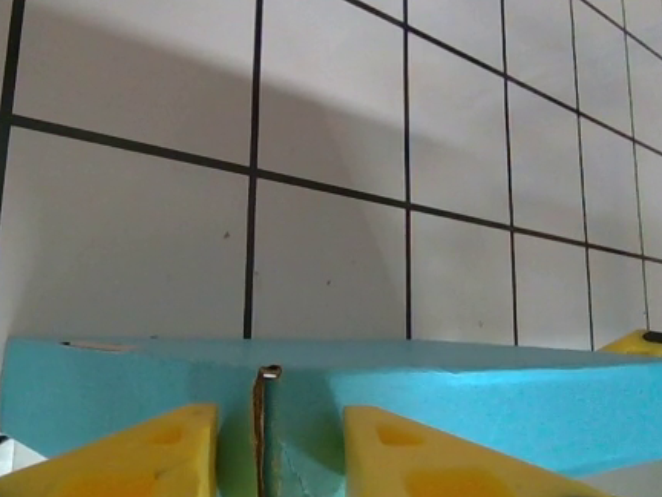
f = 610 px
Operator: Work out how far the point at (356, 178) is from the point at (598, 364). [centimeters] No need to be exact. Digits only.
Robot: 15
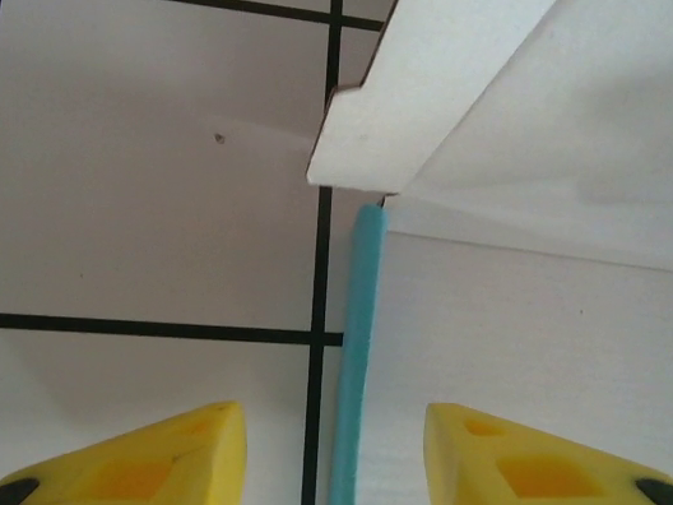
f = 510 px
Operator: Work out how far the point at (77, 172) is from the point at (478, 219). [centimeters] No need to be exact. Digits only.
Robot: 12
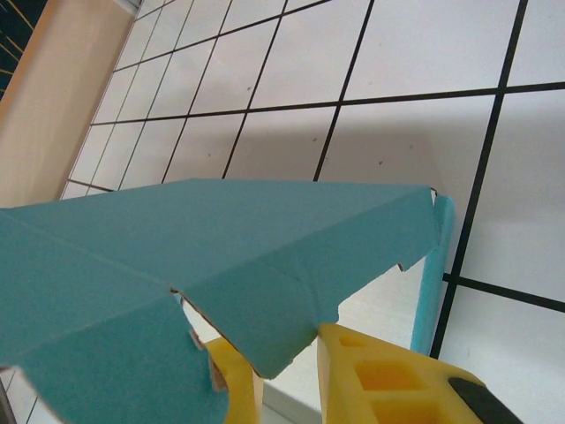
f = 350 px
Operator: Work out how far the point at (455, 81) is from the point at (178, 308). [centimeters] No need to be exact. Digits only.
Robot: 20
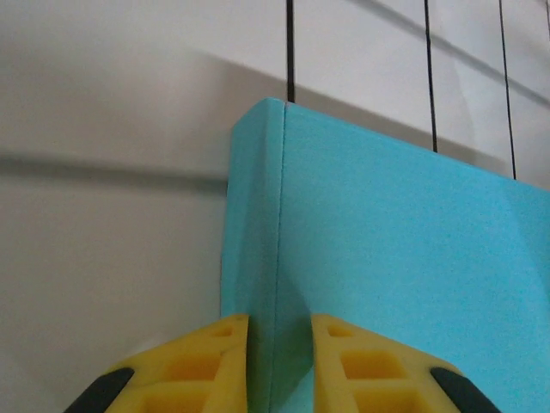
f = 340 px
Operator: Work out how far the point at (509, 145) is from the point at (461, 35). [centimeters] No need to be exact. Digits only.
Robot: 9
